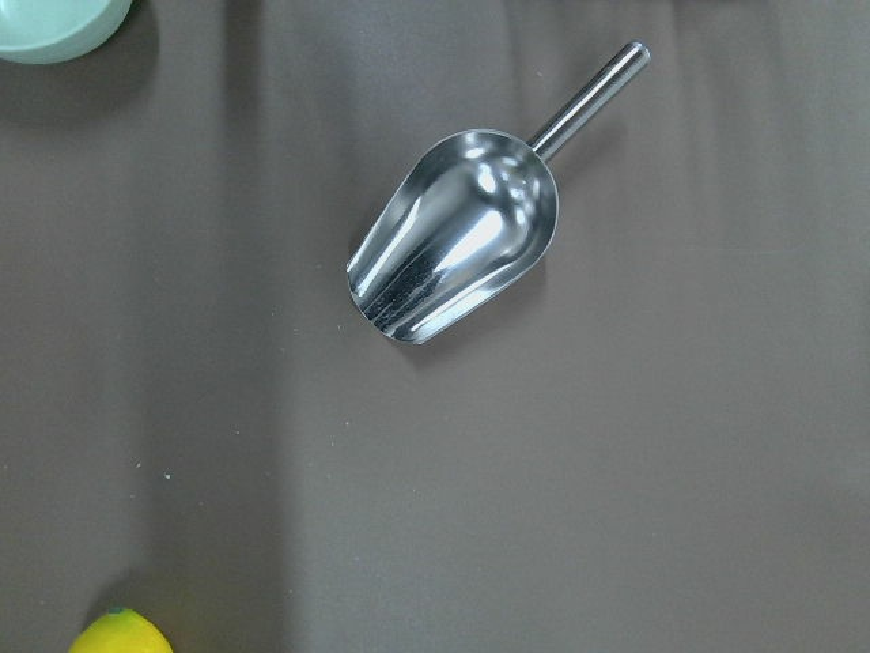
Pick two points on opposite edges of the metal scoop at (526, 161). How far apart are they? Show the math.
Actual span ≈ 23.8 cm
Edges: (370, 319), (643, 45)
Apparent span = √((643 − 370)² + (319 − 45)²) = 387 px
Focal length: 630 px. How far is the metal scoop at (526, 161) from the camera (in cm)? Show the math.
Depth = focal length × actual span / apparent span = 630 × 23.8 / 387 = 38.7 cm
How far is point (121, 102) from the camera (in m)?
0.41
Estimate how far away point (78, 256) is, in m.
0.40
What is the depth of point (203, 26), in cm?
42.1
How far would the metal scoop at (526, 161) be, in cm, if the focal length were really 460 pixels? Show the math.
Depth = focal length × actual span / apparent span = 460 × 23.8 / 387 = 28.3 cm
